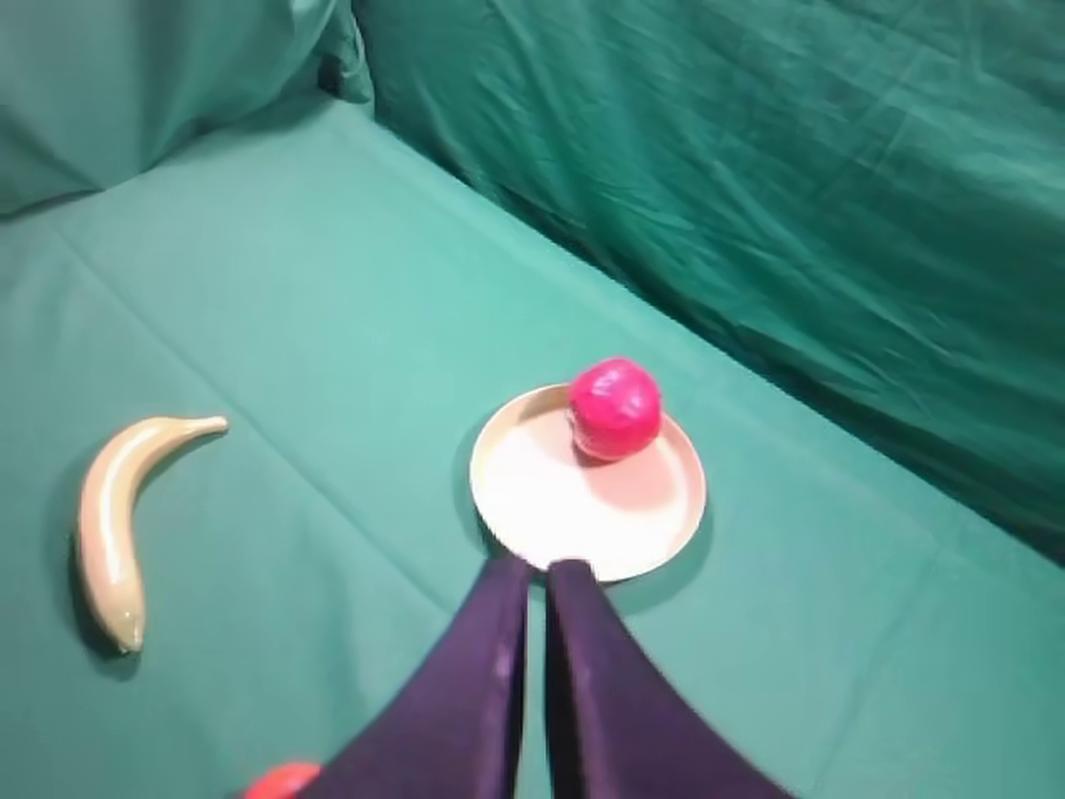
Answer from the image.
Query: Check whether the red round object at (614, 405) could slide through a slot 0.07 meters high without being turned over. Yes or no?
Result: No.
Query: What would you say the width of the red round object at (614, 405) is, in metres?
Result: 0.067 meters.
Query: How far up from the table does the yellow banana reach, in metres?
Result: 0.034 meters.
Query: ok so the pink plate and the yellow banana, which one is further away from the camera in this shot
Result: The pink plate.
